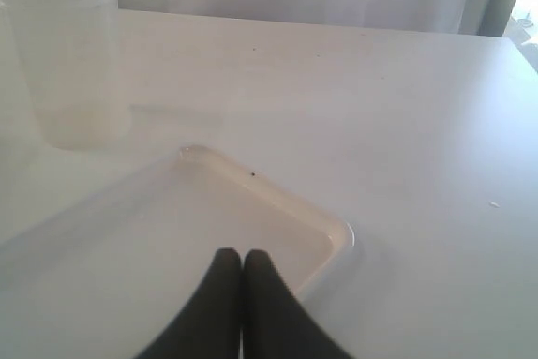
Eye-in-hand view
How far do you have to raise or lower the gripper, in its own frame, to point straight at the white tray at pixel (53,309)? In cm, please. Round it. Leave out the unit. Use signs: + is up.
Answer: -11
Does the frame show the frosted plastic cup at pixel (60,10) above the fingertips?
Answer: yes
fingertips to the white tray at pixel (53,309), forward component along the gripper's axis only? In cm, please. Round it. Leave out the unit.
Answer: 14
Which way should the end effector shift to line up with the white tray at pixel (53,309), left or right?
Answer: left
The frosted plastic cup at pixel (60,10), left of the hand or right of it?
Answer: left
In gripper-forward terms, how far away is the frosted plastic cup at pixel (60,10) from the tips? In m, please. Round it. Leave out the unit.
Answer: 0.26
